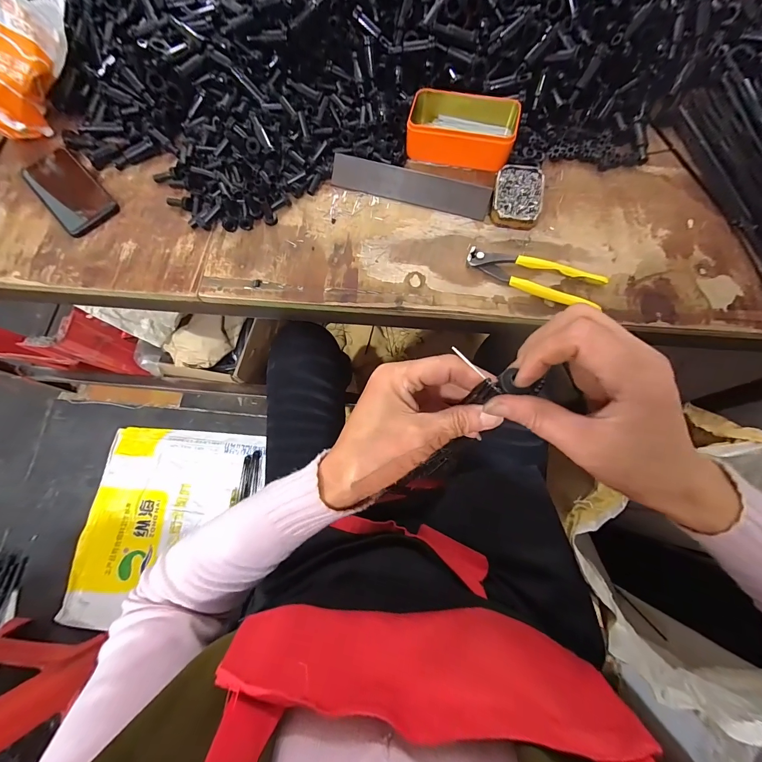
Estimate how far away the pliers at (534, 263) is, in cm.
42.3
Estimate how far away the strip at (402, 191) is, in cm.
46.6
